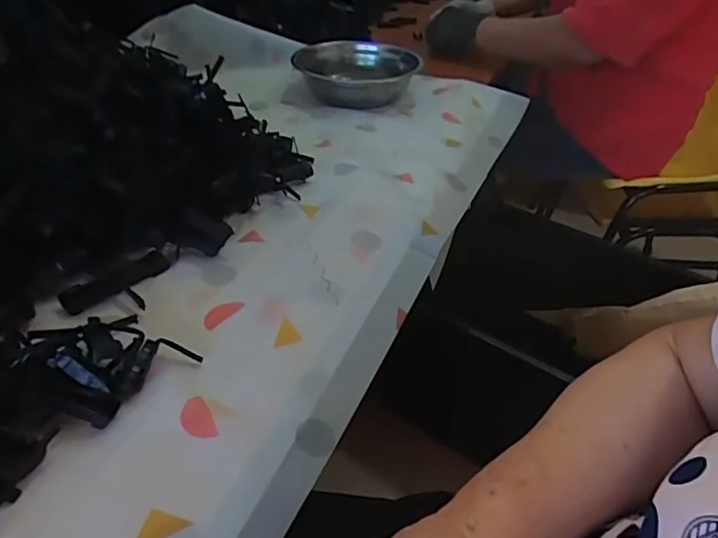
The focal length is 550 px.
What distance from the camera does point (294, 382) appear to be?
0.421m

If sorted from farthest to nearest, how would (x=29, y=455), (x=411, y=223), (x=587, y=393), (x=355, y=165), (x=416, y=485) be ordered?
(x=416, y=485), (x=355, y=165), (x=411, y=223), (x=29, y=455), (x=587, y=393)

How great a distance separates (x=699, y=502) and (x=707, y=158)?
1.124 m

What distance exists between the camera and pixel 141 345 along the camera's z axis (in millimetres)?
429

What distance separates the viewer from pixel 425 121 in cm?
79.4

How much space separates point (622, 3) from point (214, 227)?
0.699m

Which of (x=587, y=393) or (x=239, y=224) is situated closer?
(x=587, y=393)

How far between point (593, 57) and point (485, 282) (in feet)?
1.530

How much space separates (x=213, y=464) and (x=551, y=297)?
96.0 cm

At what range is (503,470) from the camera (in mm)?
268

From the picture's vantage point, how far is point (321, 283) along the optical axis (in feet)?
1.666

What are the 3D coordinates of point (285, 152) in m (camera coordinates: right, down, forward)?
(-0.093, -0.147, 0.701)

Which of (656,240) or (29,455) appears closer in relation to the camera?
(29,455)

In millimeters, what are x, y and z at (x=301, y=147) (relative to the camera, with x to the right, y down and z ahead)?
(-75, -159, 723)

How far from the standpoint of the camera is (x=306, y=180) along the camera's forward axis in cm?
65.8

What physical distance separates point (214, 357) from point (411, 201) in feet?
0.987

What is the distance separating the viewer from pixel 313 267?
0.527 metres

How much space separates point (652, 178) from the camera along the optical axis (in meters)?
1.069

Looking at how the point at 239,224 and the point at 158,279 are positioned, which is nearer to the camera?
the point at 158,279

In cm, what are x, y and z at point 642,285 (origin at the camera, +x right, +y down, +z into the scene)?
(60.7, 3.5, 116.3)

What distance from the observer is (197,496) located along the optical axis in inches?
13.65

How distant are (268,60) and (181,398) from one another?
708 millimetres

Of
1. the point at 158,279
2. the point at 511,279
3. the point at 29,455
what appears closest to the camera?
the point at 29,455
